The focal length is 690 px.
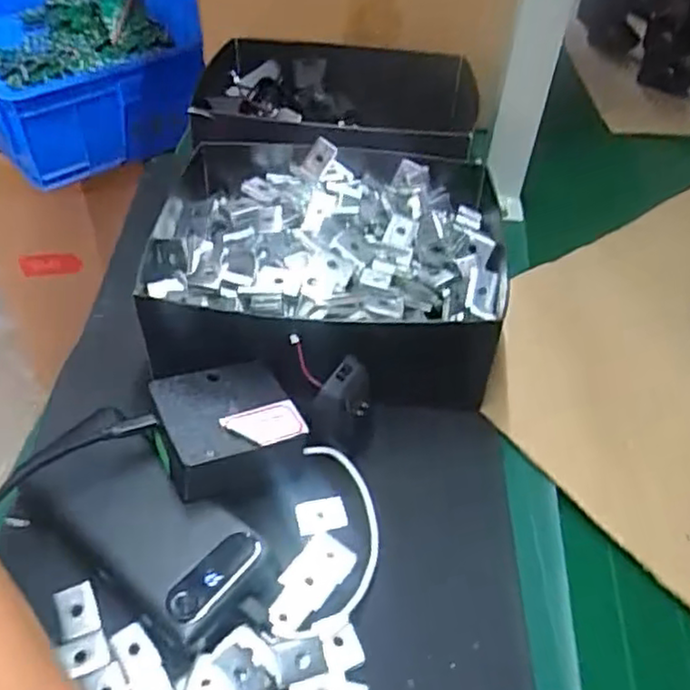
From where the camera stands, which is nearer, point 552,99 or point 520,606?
point 520,606

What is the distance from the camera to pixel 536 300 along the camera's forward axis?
54.9 cm

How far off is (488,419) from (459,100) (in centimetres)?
37.5

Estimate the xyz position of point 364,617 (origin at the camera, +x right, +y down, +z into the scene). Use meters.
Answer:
(0.011, 0.148, 0.373)

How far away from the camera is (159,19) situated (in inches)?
46.83

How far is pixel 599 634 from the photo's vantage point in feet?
1.249

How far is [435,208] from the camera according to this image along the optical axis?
1.681 ft

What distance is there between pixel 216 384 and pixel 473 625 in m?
0.203

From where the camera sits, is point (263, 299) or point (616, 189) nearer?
point (263, 299)

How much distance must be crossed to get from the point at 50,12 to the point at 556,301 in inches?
50.29

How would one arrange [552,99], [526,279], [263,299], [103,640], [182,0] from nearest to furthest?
[103,640], [263,299], [526,279], [552,99], [182,0]

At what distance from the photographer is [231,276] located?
0.438 metres

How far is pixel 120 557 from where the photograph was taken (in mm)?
369

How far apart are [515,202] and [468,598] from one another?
0.383 m

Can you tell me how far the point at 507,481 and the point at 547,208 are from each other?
0.337m

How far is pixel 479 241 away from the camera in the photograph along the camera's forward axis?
49.3cm

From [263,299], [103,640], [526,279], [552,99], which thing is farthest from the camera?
[552,99]

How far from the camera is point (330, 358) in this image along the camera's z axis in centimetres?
43.1

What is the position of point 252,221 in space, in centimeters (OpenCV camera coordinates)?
(-6.5, -8.8, 48.7)

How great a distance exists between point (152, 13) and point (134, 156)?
346mm

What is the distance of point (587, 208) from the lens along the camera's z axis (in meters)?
0.697

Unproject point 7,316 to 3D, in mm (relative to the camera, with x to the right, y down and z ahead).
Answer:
(-762, -65, 1554)

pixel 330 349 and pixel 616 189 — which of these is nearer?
pixel 330 349
